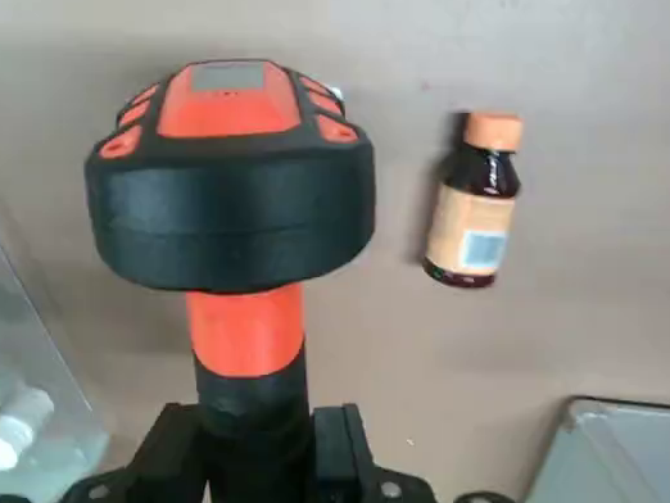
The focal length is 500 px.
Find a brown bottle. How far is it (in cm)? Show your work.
Pixel: (481, 184)
Edges: (456, 285), (497, 112)
Size in the image = sqrt((497 - 456)^2 + (285 - 112)^2) = 178 px
Physical size: about 9.9 cm
Distance from the camera = focal length * physical size / size in the image = 500 * 9.9 / 178 = 27.8 cm
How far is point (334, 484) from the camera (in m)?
0.109
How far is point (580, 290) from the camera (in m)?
0.342
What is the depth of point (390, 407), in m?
0.395
